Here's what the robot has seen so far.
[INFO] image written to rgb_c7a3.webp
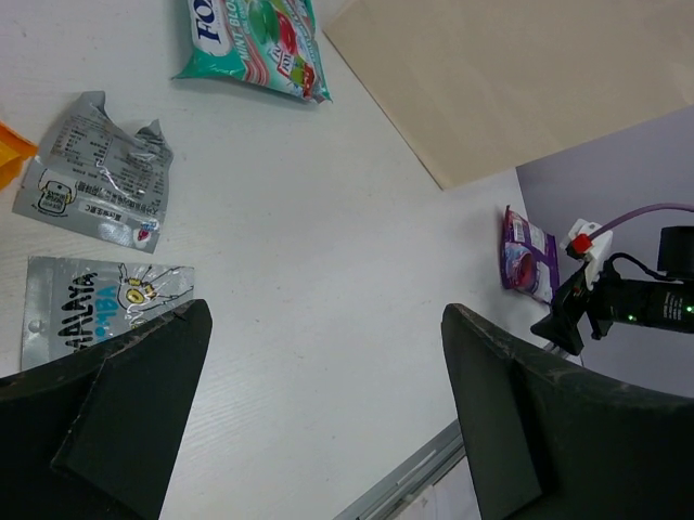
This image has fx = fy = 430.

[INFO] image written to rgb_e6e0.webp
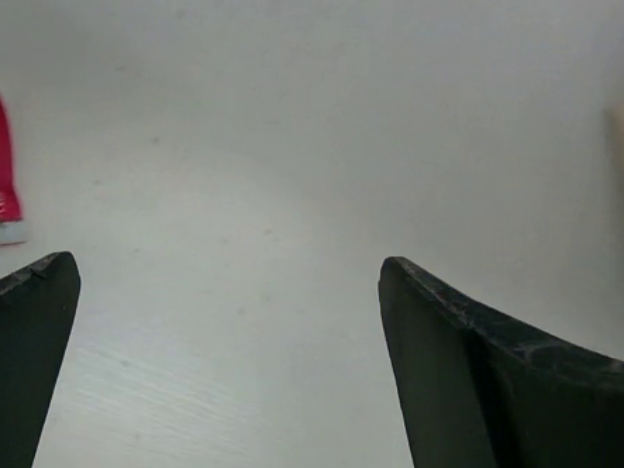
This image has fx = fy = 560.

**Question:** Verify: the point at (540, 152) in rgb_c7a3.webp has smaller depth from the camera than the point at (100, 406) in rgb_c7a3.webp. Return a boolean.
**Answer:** False

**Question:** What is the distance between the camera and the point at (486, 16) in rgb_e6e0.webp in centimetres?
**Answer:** 42.1 centimeters

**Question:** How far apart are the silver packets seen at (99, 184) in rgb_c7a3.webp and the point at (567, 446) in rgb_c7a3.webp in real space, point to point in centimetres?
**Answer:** 32.3 centimeters

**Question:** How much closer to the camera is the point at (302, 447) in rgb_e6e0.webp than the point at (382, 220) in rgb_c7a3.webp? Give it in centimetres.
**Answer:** 11.9 centimeters

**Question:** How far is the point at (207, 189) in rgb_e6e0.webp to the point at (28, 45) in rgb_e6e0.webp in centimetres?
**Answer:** 13.0 centimeters

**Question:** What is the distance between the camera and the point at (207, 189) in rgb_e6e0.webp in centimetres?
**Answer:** 33.6 centimeters

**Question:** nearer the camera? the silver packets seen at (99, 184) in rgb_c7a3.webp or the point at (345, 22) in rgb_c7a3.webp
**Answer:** The silver packets seen at (99, 184) in rgb_c7a3.webp

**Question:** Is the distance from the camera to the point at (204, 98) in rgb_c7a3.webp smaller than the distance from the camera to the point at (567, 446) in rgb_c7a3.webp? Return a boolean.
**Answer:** False

